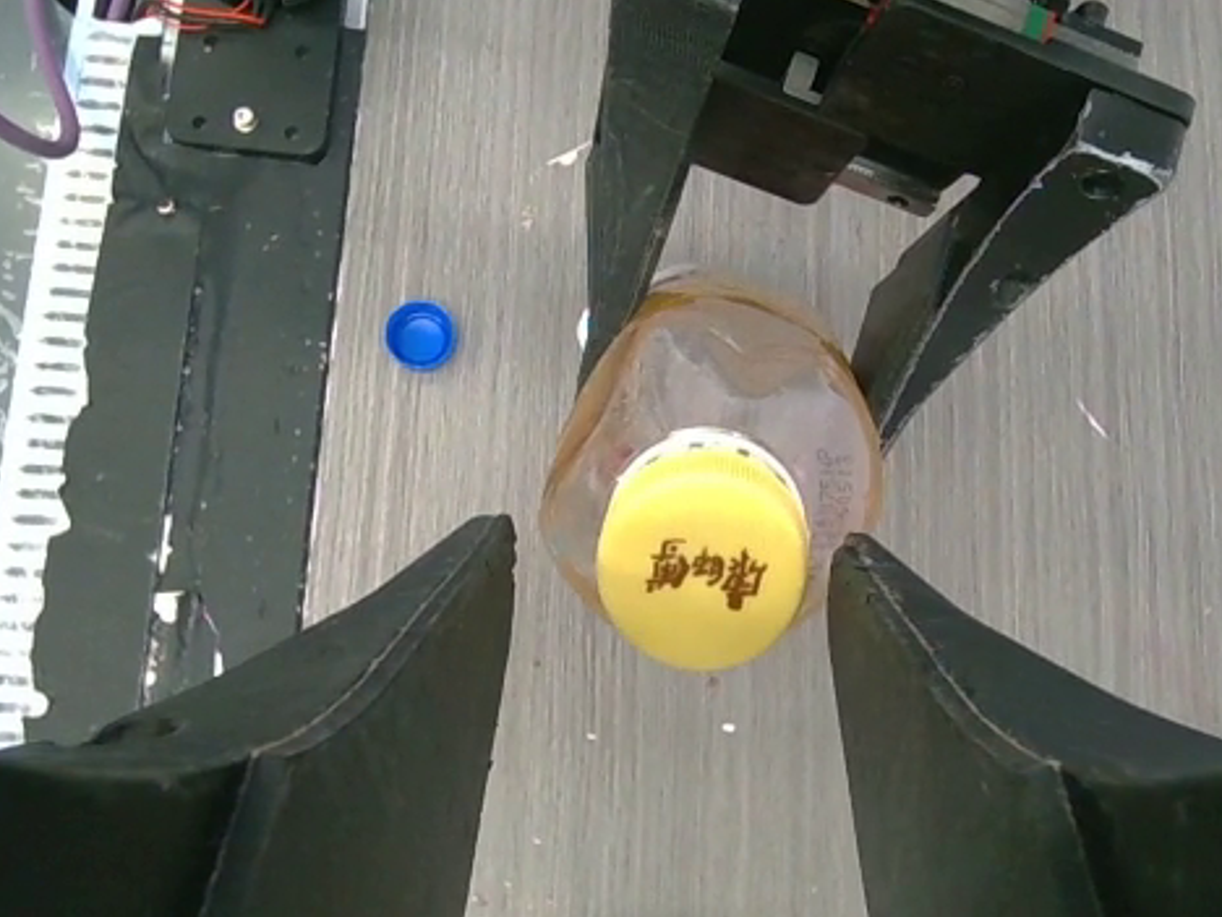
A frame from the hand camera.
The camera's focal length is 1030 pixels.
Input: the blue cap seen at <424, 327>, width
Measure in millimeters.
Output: 30 millimeters
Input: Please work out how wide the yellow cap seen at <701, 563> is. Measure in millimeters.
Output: 28 millimeters
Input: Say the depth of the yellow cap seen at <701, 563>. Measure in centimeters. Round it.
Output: 14 centimeters
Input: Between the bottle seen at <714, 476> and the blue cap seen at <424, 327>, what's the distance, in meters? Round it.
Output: 0.35 meters
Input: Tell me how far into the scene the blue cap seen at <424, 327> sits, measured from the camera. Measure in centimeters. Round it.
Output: 46 centimeters
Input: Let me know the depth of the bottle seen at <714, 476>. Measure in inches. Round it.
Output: 5 inches
